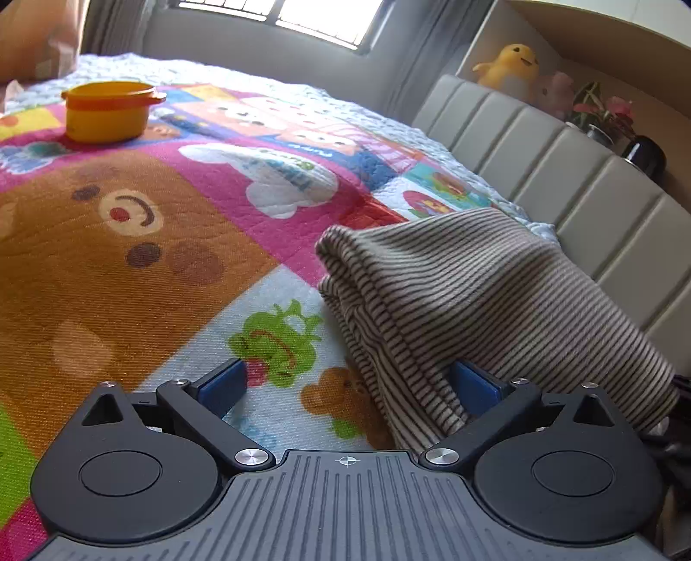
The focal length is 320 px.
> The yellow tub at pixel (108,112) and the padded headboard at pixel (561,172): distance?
Best guess: 1002 mm.
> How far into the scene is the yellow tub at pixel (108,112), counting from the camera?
That's 238 mm.
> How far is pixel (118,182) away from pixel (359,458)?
Around 235 mm.
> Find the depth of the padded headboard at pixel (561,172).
728 mm or so.
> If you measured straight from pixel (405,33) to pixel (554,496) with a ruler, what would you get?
I'd say 2393 mm.
